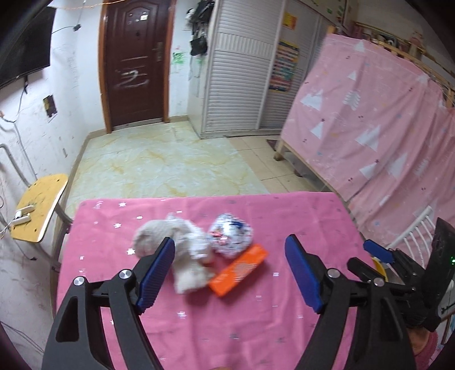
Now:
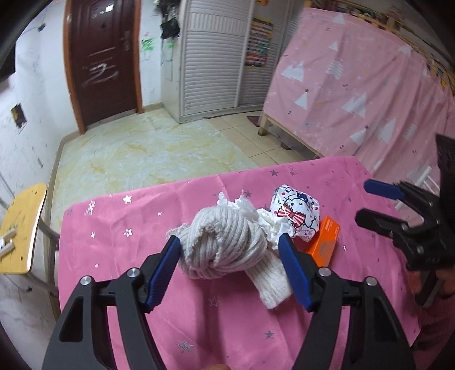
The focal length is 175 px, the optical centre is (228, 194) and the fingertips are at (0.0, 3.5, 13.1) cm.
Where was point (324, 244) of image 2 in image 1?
[242, 264]
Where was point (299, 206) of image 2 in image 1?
[229, 230]
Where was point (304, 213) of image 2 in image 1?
[231, 236]
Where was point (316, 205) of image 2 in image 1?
[250, 233]
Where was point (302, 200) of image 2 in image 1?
[235, 226]
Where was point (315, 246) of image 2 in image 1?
[233, 263]
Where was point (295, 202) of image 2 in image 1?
[227, 227]
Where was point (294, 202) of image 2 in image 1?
[226, 227]
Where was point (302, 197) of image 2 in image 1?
[237, 224]
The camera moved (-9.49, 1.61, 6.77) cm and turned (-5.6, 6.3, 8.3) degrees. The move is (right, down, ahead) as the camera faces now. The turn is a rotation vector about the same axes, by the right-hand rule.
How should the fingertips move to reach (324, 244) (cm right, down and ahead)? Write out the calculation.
Same point in image 1: (242, 264)
Lens distortion: too large to triangulate
Depth by eye ~ 15.9 cm
Right of the camera ~ 10.1 cm
Down from the camera ~ 5.3 cm
Offset = (right, down, depth) - fingertips = (10.1, 5.3, 15.9) - (0.0, 3.5, 13.1) = (10.1, 1.8, 2.8) cm
Between the fingers? no
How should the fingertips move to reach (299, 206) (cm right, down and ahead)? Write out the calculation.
Same point in image 1: (229, 230)
Lens distortion: small
With the camera's turn undone = (229, 230) rotated by (5.6, -6.3, -8.3) degrees = (214, 213)
Shift in x = 214 - 299 = -85 px
Pixels from centre = 214 - 228 = -14 px
Depth = (focal length * move right - pixels from centre * move ahead) / shift = (175 * (-9.49) - (-14) * 6.77) / (-85) = (-1660.75 - (-94.78)) / (-85) = -1565.97 / (-85) = 18.4 cm
Right of the camera ~ 8.0 cm
Down from the camera ~ 1.4 cm
Offset = (right, down, depth) - fingertips = (8.0, 1.4, 18.4) - (0.0, 3.5, 13.1) = (8.0, -2.1, 5.3) cm
Between the fingers? no
